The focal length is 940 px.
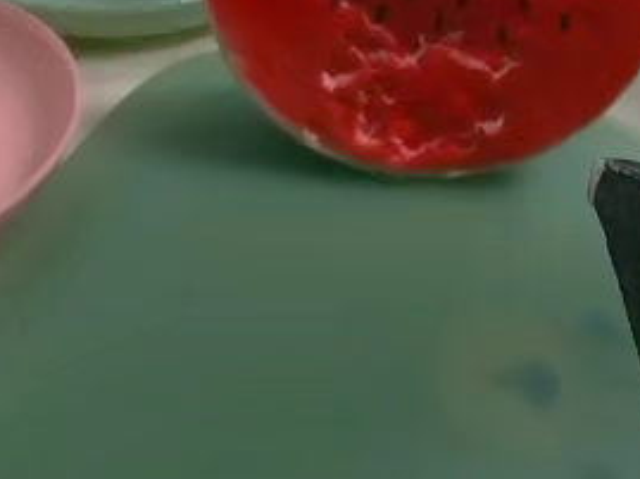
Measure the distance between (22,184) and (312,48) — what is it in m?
0.103

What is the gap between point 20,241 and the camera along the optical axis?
0.891ft

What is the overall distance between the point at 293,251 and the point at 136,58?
12.9 cm

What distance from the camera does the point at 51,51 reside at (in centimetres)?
32.8

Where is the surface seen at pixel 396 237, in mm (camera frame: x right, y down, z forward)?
(23, -1, 298)

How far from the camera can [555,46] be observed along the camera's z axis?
1.000 feet

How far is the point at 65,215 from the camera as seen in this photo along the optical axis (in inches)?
11.21

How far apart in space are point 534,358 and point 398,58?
104 millimetres

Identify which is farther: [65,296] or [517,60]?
[517,60]

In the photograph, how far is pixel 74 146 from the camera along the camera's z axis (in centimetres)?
31.8

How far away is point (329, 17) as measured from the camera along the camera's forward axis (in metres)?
0.302

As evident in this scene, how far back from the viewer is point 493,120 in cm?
31.2

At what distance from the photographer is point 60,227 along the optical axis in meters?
0.279

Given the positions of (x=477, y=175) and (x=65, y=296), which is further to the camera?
(x=477, y=175)

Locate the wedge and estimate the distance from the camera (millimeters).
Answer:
[441, 29], 305 millimeters

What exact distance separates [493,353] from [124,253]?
10.6 cm

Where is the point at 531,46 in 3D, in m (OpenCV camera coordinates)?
(0.067, -0.062, 0.305)
